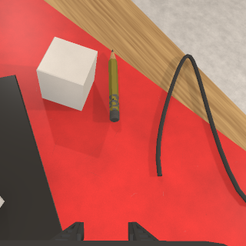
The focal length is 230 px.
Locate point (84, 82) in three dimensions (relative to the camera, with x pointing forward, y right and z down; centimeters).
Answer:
(20.3, -3.4, -3.5)

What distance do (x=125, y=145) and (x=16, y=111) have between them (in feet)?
0.343

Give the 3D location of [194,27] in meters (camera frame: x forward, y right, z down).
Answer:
(1.580, 0.449, -0.589)

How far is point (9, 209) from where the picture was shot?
156 mm

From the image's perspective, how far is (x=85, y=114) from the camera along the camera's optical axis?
9.23 inches

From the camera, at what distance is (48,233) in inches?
6.03

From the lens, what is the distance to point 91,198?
0.195m

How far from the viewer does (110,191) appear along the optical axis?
0.201 meters

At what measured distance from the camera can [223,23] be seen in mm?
1658

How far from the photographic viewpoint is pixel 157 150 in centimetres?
22.6

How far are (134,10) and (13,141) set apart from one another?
0.243 metres

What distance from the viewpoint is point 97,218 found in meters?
0.187
